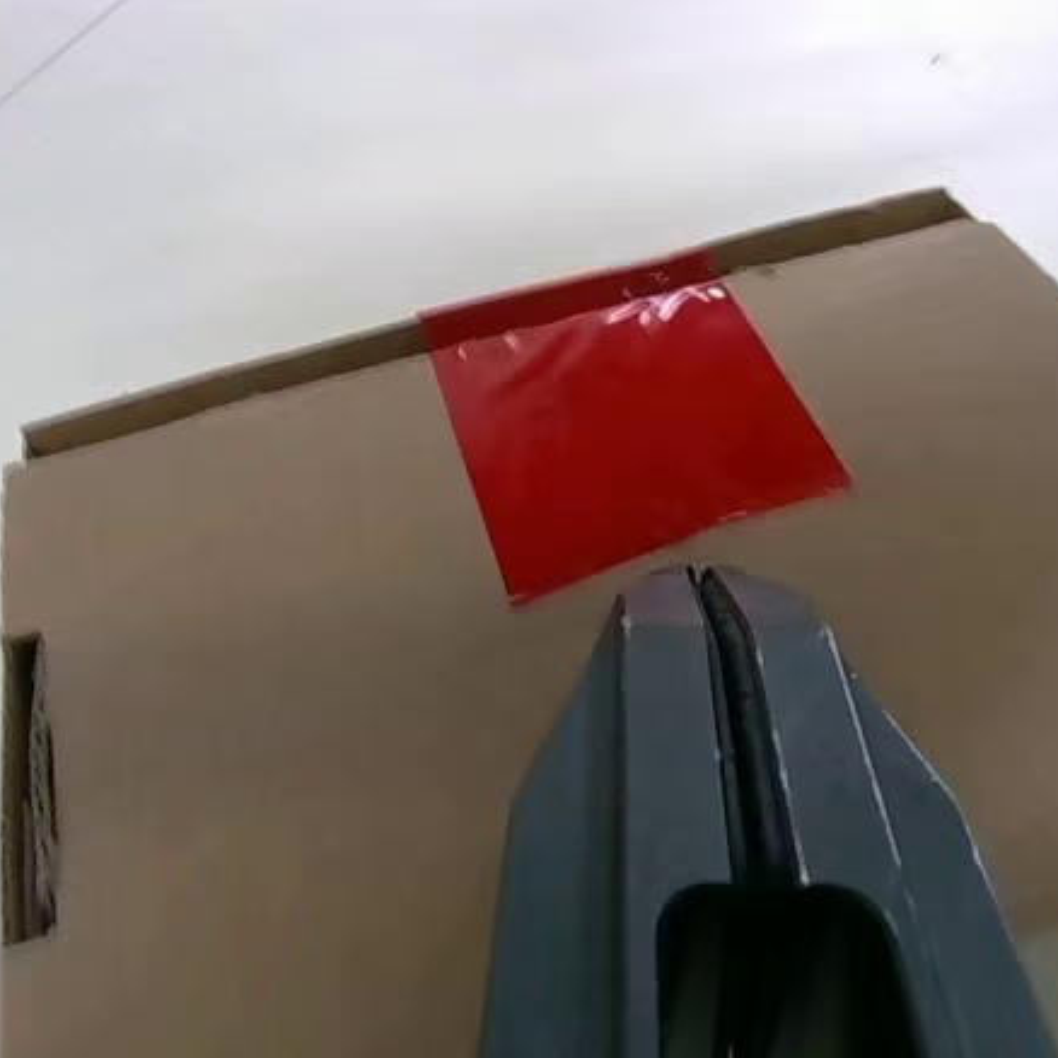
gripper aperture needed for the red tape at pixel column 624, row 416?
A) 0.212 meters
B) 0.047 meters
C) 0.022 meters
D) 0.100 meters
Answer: B
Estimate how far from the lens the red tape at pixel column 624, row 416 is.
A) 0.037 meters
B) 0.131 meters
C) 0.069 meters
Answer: B
